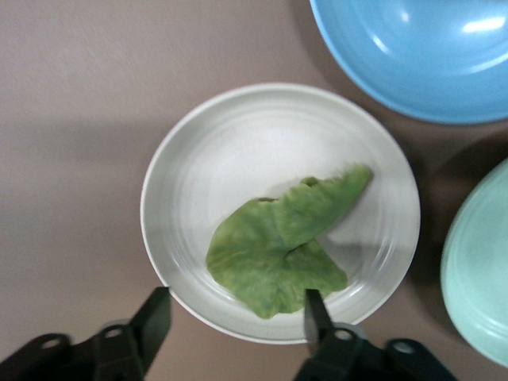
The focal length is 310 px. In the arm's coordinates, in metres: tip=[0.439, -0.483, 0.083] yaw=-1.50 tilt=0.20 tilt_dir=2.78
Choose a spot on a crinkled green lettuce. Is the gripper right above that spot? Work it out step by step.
Crinkled green lettuce: pixel (265, 255)
Spot straight below the gripper: (251, 247)
Gap right in the image ~ 0.011 m
Gap up in the image ~ -0.007 m
Image right, in the arm's axes = (cos(yaw), sin(yaw)) = (cos(-1.50), sin(-1.50)) = (0.071, -0.997)
Image up, in the arm's axes = (-sin(yaw), cos(yaw)) = (0.997, 0.071)
Move = gap right * image right + gap up * image up = 0.011 * (0.071, -0.997) + (-0.007) * (0.997, 0.071) = (-0.006, -0.011) m
New position = tip + move = (0.439, -0.483) + (-0.006, -0.011) = (0.433, -0.494) m
Distance to move = sqrt((-0.006)**2 + (-0.011)**2) = 0.013 m
Lined up (within 0.02 m)? 0.013 < 0.02, so yes
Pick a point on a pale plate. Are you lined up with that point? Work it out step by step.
Pale plate: pixel (249, 143)
Spot straight below the gripper: (251, 247)
Gap right in the image ~ 0.001 m
Gap up in the image ~ 0.080 m
Image right, in the arm's axes = (cos(yaw), sin(yaw)) = (cos(-1.50), sin(-1.50)) = (0.071, -0.997)
Image up, in the arm's axes = (-sin(yaw), cos(yaw)) = (0.997, 0.071)
Move = gap right * image right + gap up * image up = 0.001 * (0.071, -0.997) + 0.080 * (0.997, 0.071) = (0.080, 0.005) m
New position = tip + move = (0.439, -0.483) + (0.080, 0.005) = (0.519, -0.478) m
Distance to move = sqrt(0.080**2 + 0.005**2) = 0.080 m
Lined up (within 0.02 m)? 0.080 >= 0.02, so no
